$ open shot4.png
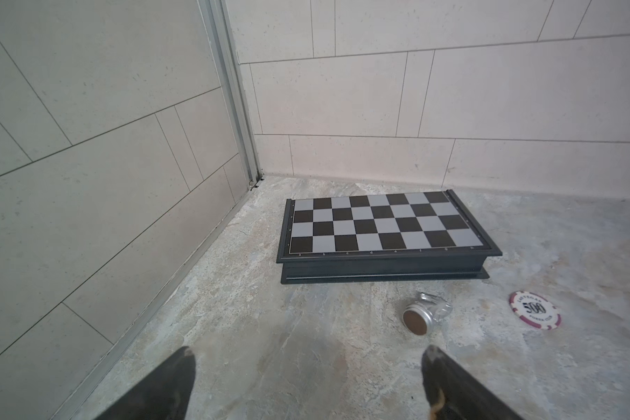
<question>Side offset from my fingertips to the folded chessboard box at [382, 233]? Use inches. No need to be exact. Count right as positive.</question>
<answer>4</answer>
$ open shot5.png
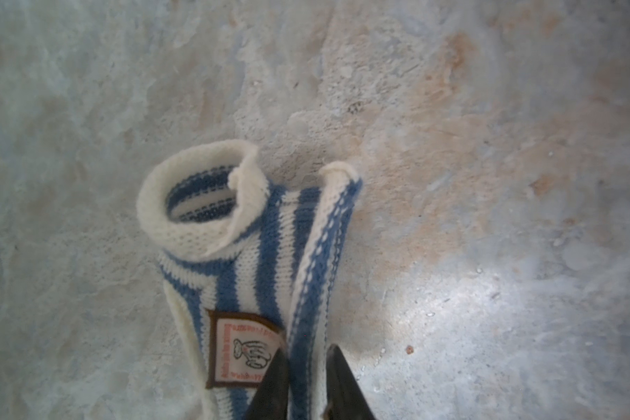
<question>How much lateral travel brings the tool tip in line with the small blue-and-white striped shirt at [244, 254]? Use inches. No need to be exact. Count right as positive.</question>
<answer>-1</answer>
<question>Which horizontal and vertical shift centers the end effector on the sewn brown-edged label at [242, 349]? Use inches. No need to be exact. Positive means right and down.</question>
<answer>(-1, 0)</answer>
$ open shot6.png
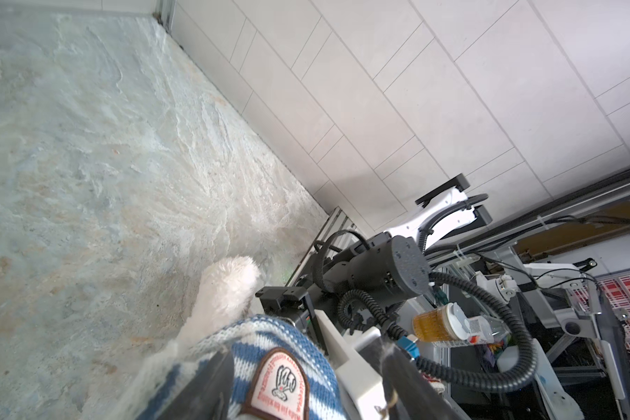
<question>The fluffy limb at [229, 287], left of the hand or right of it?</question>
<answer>left</answer>
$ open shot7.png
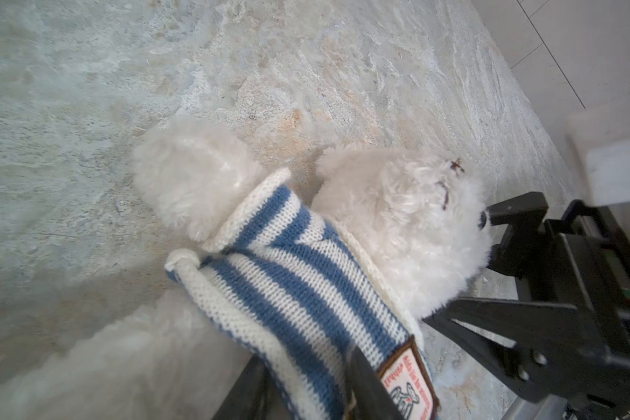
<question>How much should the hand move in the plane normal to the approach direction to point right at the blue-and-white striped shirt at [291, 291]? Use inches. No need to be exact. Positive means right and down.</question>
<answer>(0, -1)</answer>
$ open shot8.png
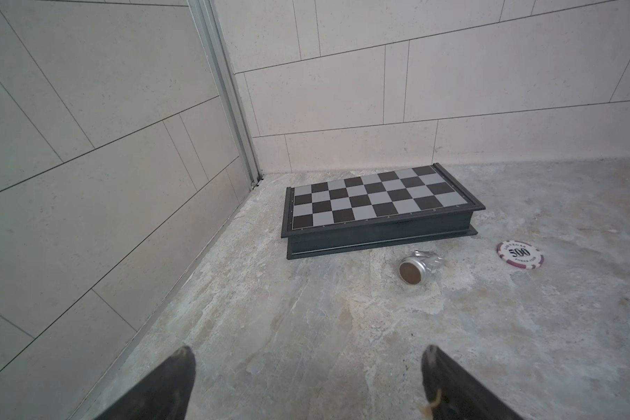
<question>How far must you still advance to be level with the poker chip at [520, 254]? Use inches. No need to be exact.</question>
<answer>6</answer>
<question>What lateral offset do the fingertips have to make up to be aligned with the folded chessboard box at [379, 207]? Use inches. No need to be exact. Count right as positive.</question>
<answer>4</answer>
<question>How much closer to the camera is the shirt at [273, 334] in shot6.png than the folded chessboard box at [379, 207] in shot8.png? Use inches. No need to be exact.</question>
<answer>7</answer>
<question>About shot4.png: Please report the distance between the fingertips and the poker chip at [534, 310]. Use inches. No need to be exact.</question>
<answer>11</answer>
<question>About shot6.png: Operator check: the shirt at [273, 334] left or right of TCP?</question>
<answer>left</answer>
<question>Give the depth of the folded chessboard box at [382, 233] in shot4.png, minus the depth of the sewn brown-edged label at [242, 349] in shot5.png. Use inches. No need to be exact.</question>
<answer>8</answer>
